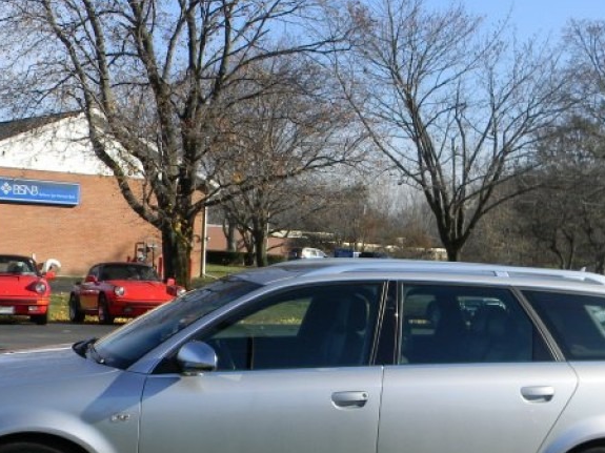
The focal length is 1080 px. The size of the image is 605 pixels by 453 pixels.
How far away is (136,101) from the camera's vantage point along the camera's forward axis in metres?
26.8

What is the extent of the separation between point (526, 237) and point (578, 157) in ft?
40.2

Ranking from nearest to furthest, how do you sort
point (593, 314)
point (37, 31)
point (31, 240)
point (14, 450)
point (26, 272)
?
point (14, 450) → point (593, 314) → point (26, 272) → point (37, 31) → point (31, 240)

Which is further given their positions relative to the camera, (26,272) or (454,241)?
(454,241)

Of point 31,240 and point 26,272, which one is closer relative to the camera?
point 26,272

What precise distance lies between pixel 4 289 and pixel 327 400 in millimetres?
16896

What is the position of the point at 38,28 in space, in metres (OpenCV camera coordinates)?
(-6.30, -4.71, 25.92)

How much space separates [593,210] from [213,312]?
1793 inches

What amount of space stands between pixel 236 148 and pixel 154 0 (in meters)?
4.34

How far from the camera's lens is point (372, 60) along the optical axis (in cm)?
3751

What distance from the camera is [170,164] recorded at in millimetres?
27110

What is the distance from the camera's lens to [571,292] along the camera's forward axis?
229 inches

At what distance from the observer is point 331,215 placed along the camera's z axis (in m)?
55.9

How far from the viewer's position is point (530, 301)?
18.8 ft

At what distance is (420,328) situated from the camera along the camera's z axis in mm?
5545

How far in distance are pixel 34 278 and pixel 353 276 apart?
16.7m

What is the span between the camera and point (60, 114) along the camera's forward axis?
26363 mm

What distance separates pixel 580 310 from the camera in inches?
229

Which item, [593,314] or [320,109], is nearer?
[593,314]

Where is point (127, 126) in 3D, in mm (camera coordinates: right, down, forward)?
(-4180, -2385, 25868)

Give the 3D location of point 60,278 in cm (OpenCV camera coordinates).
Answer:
(-975, 208, 4321)

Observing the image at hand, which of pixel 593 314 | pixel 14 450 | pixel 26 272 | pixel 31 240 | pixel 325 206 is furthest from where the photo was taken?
pixel 31 240

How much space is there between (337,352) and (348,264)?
2.01 feet
